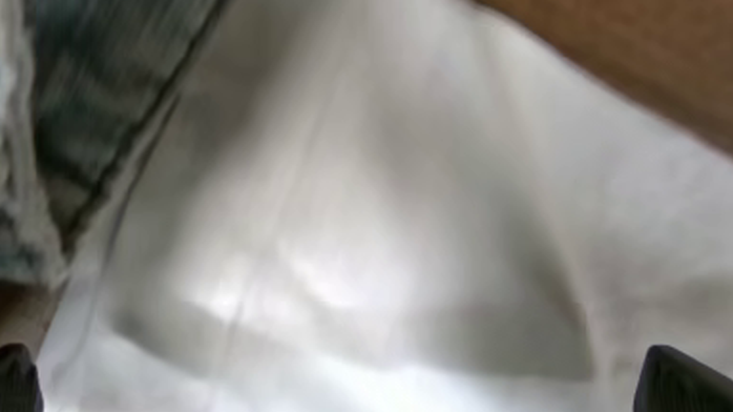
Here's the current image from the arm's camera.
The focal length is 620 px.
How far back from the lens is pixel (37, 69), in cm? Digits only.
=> 8.6
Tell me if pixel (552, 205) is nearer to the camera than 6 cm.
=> No.
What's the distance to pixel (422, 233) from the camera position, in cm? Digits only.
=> 11.7
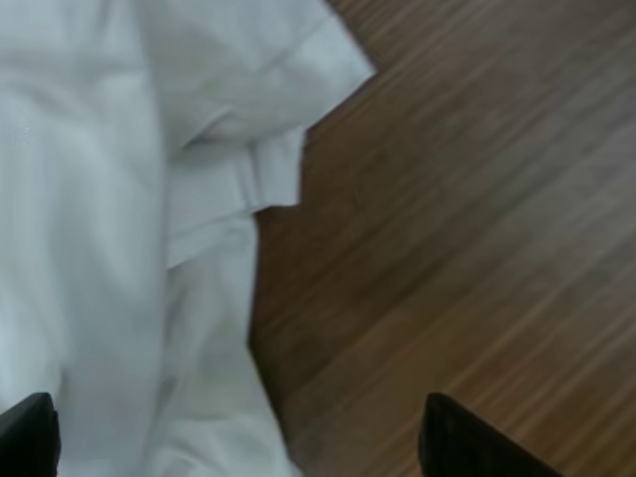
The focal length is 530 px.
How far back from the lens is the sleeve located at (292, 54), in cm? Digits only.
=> 16.0
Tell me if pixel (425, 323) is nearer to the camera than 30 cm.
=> Yes.
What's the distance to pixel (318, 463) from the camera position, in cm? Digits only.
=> 18.4
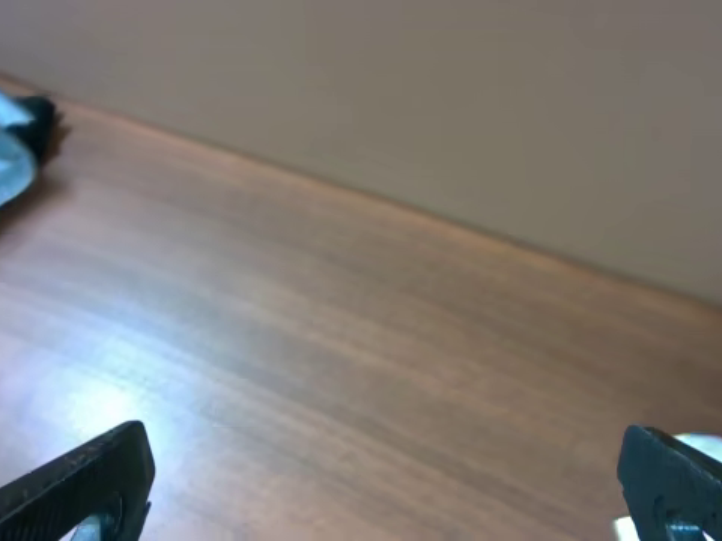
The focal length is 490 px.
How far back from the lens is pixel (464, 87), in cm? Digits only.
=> 37.6
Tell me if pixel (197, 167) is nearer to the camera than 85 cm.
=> Yes.
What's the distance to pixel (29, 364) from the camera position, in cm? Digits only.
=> 43.4
